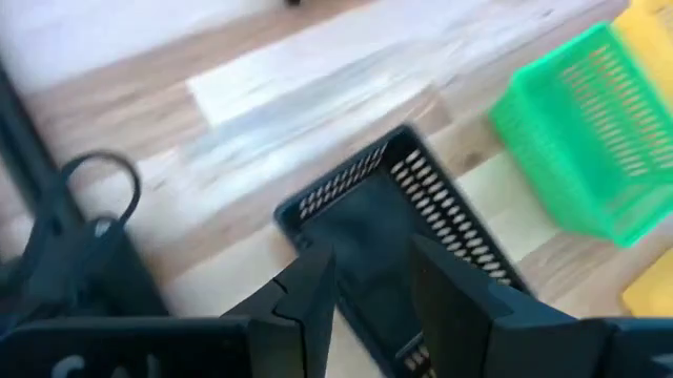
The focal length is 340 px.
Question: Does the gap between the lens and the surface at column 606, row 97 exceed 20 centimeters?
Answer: yes

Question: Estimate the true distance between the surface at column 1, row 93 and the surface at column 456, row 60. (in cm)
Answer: about 35.1 centimeters

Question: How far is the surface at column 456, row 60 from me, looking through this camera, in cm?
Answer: about 31.4 centimeters

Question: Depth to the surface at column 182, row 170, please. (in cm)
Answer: about 25.7 centimeters

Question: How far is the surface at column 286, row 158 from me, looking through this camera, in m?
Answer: about 0.272 meters

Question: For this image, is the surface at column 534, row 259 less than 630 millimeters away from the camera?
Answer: yes

